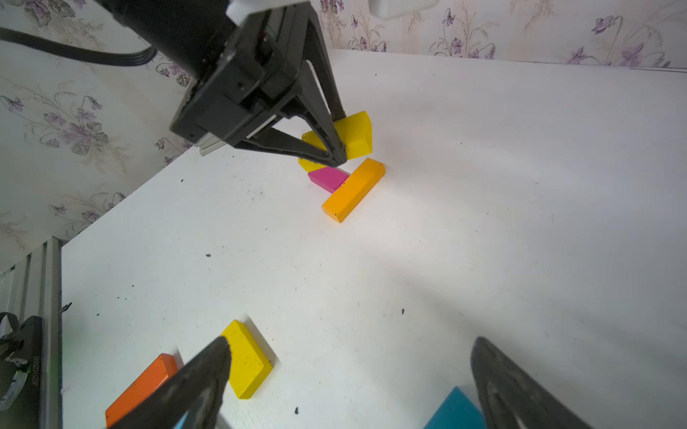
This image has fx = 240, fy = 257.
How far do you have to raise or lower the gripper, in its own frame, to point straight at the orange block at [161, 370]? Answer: 0.143m down
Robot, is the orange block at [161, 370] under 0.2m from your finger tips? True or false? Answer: false
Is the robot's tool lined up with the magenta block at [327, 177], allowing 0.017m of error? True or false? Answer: false
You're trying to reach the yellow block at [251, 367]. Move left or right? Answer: left
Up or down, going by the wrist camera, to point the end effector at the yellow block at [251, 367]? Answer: down
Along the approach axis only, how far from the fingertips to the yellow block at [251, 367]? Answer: 0.069m
